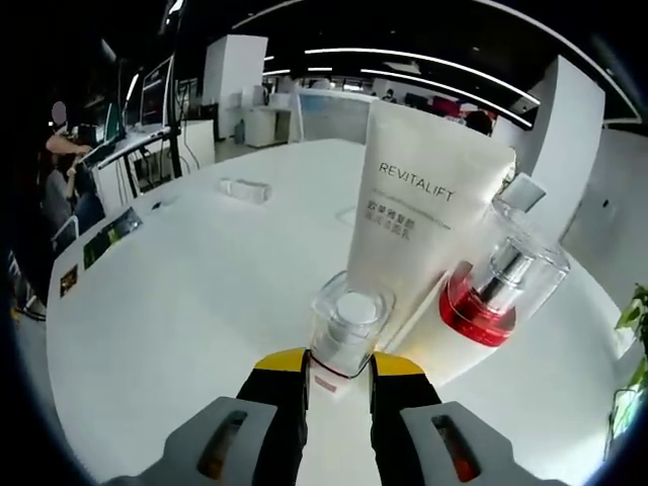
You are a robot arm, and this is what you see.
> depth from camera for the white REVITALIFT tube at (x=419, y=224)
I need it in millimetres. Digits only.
79
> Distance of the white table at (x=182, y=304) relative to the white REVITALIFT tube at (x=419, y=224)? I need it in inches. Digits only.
9.2
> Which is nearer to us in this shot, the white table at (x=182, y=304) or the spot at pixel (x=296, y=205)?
white table at (x=182, y=304)
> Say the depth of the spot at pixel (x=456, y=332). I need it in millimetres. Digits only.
75
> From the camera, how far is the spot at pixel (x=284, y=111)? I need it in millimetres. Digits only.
2918
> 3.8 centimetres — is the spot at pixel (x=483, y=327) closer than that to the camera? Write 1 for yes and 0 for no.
0
